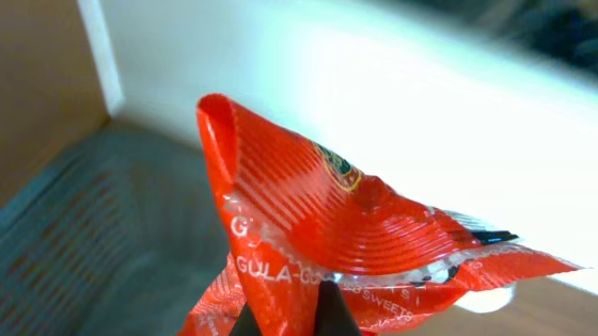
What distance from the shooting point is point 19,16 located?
37.2 cm

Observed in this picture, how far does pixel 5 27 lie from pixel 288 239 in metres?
0.453

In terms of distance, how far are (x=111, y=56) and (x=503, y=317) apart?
80.5 centimetres

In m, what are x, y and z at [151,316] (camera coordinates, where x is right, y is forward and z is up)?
(-0.204, 0.478, -0.204)

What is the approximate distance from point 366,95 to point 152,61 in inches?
12.58

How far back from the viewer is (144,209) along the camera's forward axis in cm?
50.3

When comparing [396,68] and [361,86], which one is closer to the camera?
[396,68]

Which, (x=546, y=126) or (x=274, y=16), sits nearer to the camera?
(x=274, y=16)

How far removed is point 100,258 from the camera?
44.6 cm

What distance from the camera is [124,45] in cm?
50.0

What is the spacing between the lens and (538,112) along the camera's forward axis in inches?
17.33

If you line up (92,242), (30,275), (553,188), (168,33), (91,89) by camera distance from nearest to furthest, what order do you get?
(30,275) < (92,242) < (168,33) < (91,89) < (553,188)

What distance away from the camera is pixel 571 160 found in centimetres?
48.4

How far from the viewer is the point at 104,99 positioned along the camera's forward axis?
20.99 inches

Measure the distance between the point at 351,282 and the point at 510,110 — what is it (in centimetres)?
44.8

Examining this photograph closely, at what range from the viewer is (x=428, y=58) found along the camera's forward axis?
1.373 ft

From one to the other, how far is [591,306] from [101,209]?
0.914 meters

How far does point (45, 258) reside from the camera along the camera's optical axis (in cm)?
38.9

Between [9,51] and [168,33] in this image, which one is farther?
[168,33]

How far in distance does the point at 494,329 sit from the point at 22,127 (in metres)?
0.800

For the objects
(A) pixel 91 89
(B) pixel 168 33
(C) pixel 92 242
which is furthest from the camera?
(A) pixel 91 89

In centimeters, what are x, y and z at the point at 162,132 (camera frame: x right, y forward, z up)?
(-22.0, 55.9, 5.7)

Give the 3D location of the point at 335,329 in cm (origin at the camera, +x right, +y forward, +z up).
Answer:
(0.7, 6.5, -3.0)
